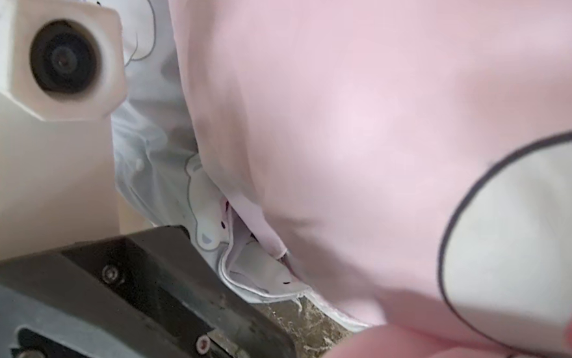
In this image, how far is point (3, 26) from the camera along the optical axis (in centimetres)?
12.9

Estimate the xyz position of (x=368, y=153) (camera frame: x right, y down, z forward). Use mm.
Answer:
(18, -5, 98)

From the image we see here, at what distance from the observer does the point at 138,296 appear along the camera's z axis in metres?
0.157

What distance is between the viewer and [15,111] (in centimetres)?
13.7

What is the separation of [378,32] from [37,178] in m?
0.116

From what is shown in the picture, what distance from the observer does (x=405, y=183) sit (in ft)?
0.303

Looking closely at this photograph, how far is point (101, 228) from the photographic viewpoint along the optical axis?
0.530 ft

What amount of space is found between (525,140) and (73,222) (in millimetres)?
142

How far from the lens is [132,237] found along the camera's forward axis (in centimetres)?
15.8

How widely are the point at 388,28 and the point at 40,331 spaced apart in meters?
0.110

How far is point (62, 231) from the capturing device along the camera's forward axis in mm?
153

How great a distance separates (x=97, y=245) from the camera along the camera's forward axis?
5.91 inches

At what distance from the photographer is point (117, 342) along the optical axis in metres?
0.103

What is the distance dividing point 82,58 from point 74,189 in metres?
0.040

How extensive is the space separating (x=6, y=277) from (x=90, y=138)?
0.170 ft

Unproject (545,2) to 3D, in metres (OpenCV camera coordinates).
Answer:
(0.039, -0.024, 0.070)

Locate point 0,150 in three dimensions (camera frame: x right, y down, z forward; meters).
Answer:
(-0.087, -0.007, 0.137)
